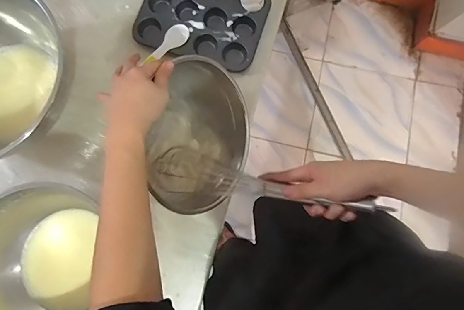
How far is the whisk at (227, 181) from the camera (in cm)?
46.2
